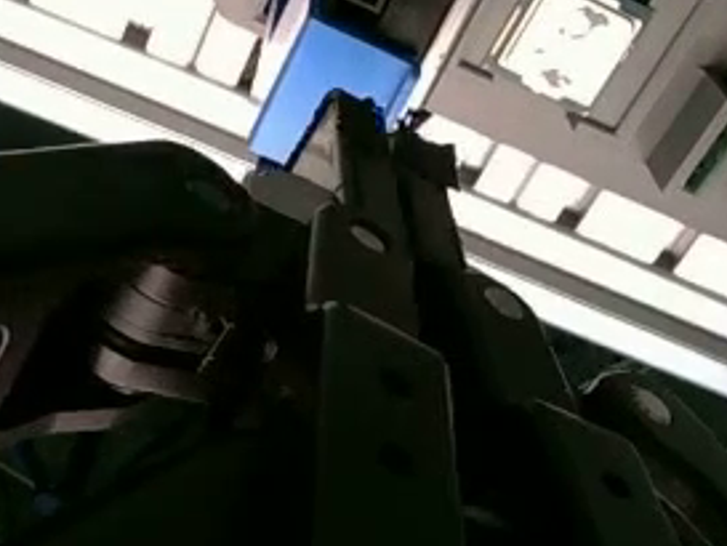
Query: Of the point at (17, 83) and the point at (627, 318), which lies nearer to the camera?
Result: The point at (17, 83).
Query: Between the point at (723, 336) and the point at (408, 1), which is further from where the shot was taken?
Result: The point at (723, 336).
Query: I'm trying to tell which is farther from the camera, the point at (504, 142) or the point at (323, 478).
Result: The point at (504, 142).
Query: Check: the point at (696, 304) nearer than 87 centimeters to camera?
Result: Yes.
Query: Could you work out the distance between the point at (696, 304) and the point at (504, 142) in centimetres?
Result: 10.0 centimeters.
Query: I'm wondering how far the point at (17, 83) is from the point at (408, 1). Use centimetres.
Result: 20.7 centimeters.
